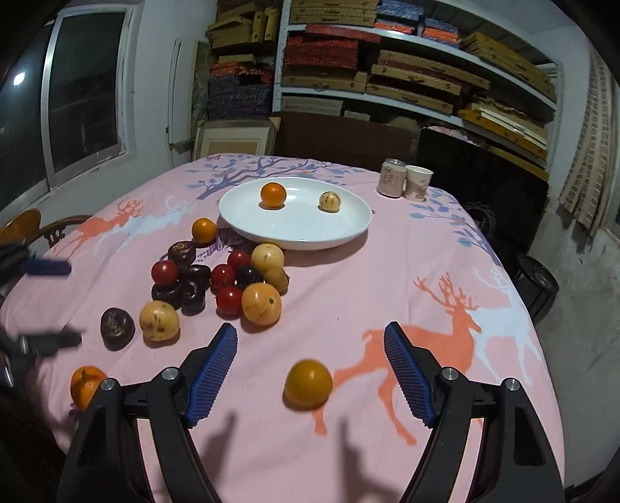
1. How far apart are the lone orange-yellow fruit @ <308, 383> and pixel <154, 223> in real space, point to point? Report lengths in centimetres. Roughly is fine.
38
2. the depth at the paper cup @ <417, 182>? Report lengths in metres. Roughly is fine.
0.53
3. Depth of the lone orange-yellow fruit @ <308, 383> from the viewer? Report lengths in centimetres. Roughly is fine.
16
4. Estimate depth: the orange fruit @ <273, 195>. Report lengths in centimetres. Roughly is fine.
41
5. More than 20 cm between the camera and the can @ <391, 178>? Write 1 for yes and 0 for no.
1
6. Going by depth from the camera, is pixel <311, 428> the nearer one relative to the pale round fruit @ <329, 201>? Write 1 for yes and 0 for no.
1
